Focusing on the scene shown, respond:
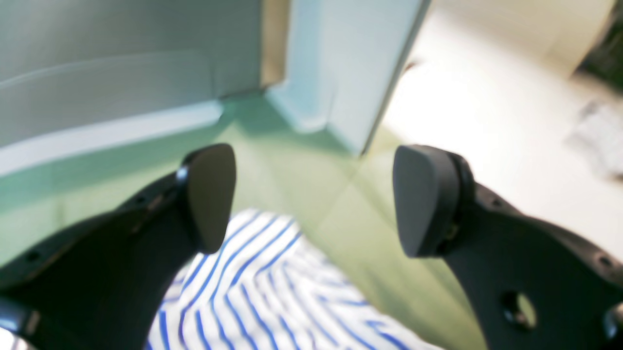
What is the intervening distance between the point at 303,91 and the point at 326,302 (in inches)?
15.28

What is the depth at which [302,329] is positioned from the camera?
0.272 metres

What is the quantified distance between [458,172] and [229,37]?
49.0 cm

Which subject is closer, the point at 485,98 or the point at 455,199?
the point at 455,199

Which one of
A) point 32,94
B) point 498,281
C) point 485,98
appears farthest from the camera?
point 485,98

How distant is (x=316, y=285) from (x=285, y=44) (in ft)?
1.484

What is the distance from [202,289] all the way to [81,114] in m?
0.355

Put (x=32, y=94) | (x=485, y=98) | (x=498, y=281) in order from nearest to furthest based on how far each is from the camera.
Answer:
(x=498, y=281)
(x=32, y=94)
(x=485, y=98)

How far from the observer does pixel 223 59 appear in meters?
0.478

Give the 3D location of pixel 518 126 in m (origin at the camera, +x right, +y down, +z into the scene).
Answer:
(0.450, -0.116, 0.585)

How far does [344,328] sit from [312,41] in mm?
426

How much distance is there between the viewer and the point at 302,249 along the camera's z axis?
0.340 m

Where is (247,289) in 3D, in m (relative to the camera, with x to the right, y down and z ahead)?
(-0.077, 0.124, 0.293)

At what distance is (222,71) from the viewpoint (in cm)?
49.1

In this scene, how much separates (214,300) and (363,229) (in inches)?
8.18

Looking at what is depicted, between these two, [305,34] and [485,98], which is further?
[485,98]

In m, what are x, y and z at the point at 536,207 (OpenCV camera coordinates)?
(0.360, 0.049, 0.427)

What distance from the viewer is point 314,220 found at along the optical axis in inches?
14.79

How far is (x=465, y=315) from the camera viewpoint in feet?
0.994

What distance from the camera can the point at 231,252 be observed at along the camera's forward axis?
0.319m

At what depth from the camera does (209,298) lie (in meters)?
0.278

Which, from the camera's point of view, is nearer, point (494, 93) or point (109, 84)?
point (109, 84)

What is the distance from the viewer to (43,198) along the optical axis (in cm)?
34.1
